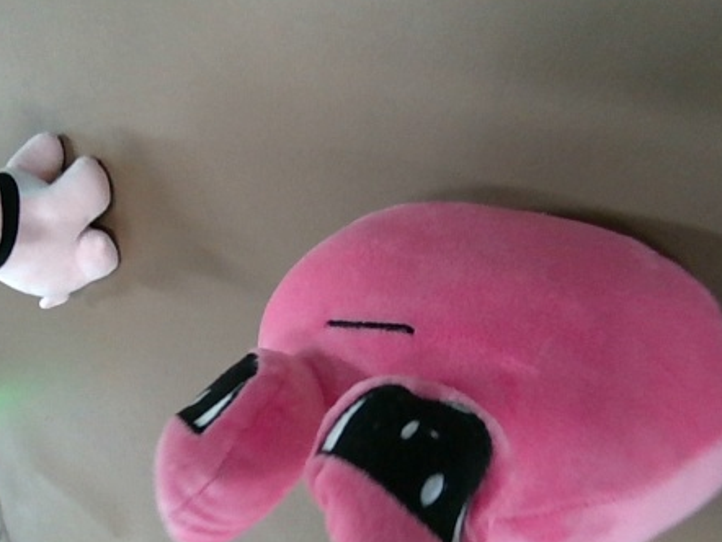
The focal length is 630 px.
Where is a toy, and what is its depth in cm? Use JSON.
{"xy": [476, 397], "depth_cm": 18.6}
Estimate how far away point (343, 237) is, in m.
0.240
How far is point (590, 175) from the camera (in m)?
0.264
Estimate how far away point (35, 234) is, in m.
0.450
